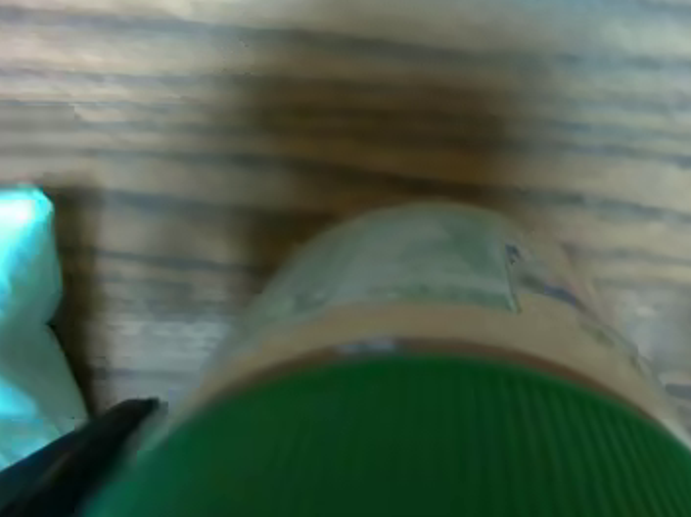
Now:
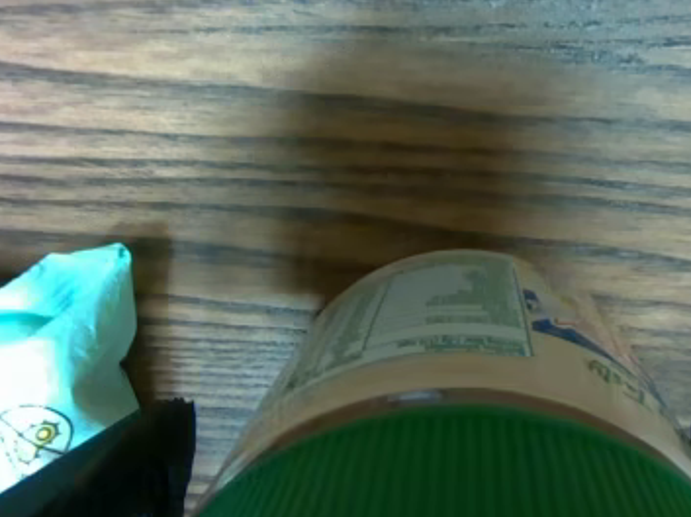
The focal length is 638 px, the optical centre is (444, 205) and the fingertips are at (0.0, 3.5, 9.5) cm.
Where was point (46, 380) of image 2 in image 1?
out of view
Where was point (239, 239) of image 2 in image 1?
[176, 188]
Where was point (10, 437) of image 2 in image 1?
out of view
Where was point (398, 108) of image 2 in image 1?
[344, 45]
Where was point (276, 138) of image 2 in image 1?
[213, 78]
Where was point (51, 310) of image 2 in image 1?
out of view
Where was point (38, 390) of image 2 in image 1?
out of view
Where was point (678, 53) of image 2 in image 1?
out of view
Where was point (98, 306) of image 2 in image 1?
[13, 258]
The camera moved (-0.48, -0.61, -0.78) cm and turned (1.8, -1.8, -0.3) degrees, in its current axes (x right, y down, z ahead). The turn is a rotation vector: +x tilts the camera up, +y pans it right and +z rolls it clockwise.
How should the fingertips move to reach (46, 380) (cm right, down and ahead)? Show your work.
Same point in image 1: out of view, so can't triangulate
Estimated depth ≈ 9.7 cm
Right of the camera = (x - centre x) × depth / focal length = (46 - 444) × 9.7 / 638 = -6.1 cm
Down from the camera = (y - centre y) × depth / focal length = (380 - 205) × 9.7 / 638 = 2.7 cm
From the fingertips = (right, down, depth) - fingertips = (-6.1, 2.7, 9.7) - (0.0, 3.5, 9.5) = (-6.1, -0.8, 0.2) cm
Between the fingers? no
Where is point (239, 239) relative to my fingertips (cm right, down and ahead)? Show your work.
Same point in image 1: (176, 188)
Lens distortion: small
With the camera's turn undone = (176, 188) rotated by (-1.8, 1.8, 0.3) degrees = (199, 207)
Shift in x = 199 - 239 = -40 px
Pixels from centre = 199 - 444 = -245 px
Depth = (focal length × move right - pixels from centre × move ahead) / shift = (638 × (-0.48) - (-245) × (-0.78)) / (-40) = (-306.24 - 191.1) / (-40) = -497.34 / (-40) = 12.4 cm
Right of the camera = (x - centre x) × depth / focal length = (239 - 444) × 12.4 / 638 = -4.0 cm
Down from the camera = (y - centre y) × depth / focal length = (239 - 205) × 12.4 / 638 = 0.7 cm
From the fingertips = (right, down, depth) - fingertips = (-4.0, 0.7, 12.4) - (0.0, 3.5, 9.5) = (-4.0, -2.8, 2.9) cm
Between the fingers? no
